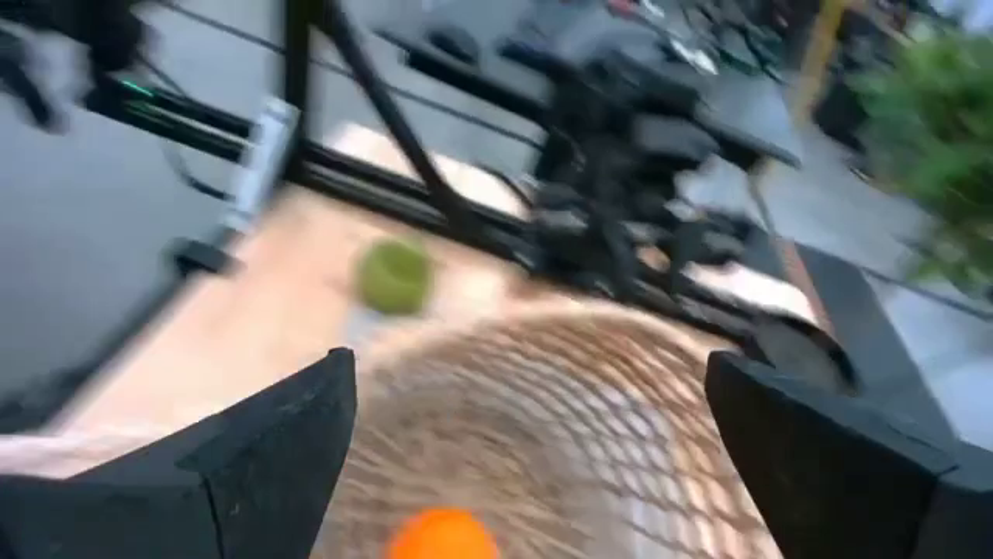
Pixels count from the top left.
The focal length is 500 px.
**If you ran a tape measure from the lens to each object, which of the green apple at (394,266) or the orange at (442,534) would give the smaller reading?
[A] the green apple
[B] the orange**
[B] the orange

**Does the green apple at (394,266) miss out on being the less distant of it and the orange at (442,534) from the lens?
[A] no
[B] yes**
[B] yes

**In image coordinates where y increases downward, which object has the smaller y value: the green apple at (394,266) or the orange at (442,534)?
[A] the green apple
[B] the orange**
[A] the green apple

